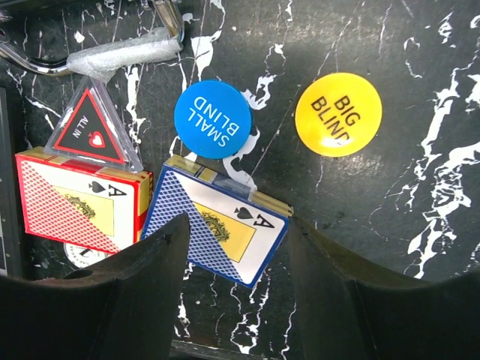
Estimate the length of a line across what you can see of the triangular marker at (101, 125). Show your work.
Actual span ≈ 4.8 cm
Edge pixels: (92, 162), (109, 96)
Apparent span = √((109 - 92)² + (162 - 96)²) = 68 px
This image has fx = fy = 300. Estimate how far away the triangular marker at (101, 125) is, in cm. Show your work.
Distance from the camera = focal length · actual span / apparent span = 300 · 4.8 / 68 = 21.2 cm
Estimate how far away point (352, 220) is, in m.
0.20
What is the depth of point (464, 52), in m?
0.16
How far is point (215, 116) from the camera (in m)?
0.18
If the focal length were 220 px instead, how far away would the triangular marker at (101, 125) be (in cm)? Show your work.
Distance from the camera = focal length · actual span / apparent span = 220 · 4.8 / 68 = 15.5 cm
